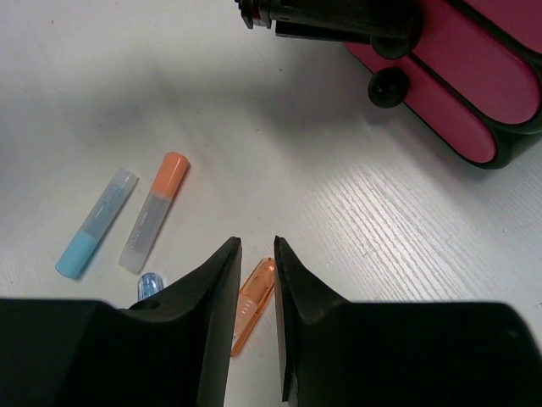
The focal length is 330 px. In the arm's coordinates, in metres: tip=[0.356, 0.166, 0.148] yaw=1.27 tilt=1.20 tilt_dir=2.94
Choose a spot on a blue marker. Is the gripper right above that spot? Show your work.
Blue marker: pixel (70, 266)
Where the gripper would land: (302, 275)
Error right in the image ≈ -0.224 m
Error up in the image ≈ 0.011 m
Image right, in the arm's axes = (cos(yaw), sin(yaw)) = (cos(1.27), sin(1.27)) = (0.296, 0.955)
Image up, in the arm's axes = (-sin(yaw), cos(yaw)) = (-0.955, 0.296)
Move = error right × image right + error up × image up = -0.224 × (0.296, 0.955) + 0.011 × (-0.955, 0.296) = (-0.077, -0.211) m
Target = tip + move = (0.356, 0.166) + (-0.077, -0.211) = (0.279, -0.045) m
Distance to move = √((-0.077)² + (-0.211)²) = 0.225 m
Lined up (within 0.02 m)? 0.225 ≥ 0.02, so no
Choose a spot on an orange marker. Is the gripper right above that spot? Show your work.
Orange marker: pixel (174, 167)
Where the gripper would land: (302, 275)
Error right in the image ≈ -0.118 m
Error up in the image ≈ 0.101 m
Image right, in the arm's axes = (cos(yaw), sin(yaw)) = (cos(1.27), sin(1.27)) = (0.296, 0.955)
Image up, in the arm's axes = (-sin(yaw), cos(yaw)) = (-0.955, 0.296)
Move = error right × image right + error up × image up = -0.118 × (0.296, 0.955) + 0.101 × (-0.955, 0.296) = (-0.131, -0.083) m
Target = tip + move = (0.356, 0.166) + (-0.131, -0.083) = (0.225, 0.083) m
Distance to move = √((-0.131)² + (-0.083)²) = 0.155 m
Lined up (within 0.02 m)? 0.155 ≥ 0.02, so no
